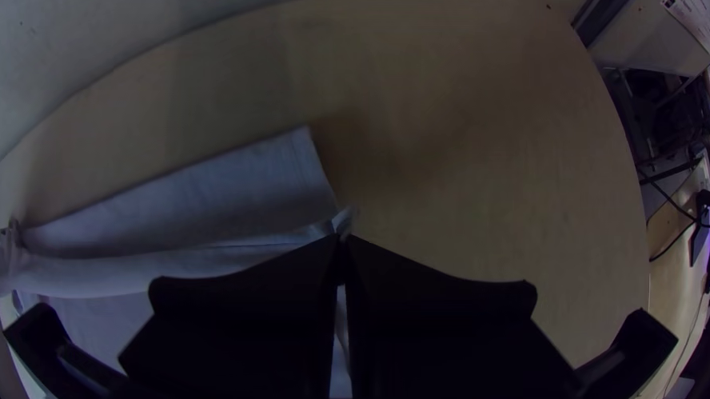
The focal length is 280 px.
Range to the point at x=259, y=91?
Options: 9.7 cm | 5.0 cm | 18.8 cm | 2.6 cm
=> 18.8 cm
How far off is the point at x=154, y=155 from the point at x=194, y=136?
Options: 8.5 cm | 1.1 cm | 2.2 cm | 4.3 cm
=> 4.3 cm
Find the distance between the point at x=436, y=172 and the camera.
Options: 17.8 cm | 27.0 cm | 11.7 cm | 41.0 cm
=> 17.8 cm
The point at x=194, y=136 — depth?
Options: 26.1 cm | 12.8 cm | 8.9 cm | 18.3 cm
=> 18.3 cm
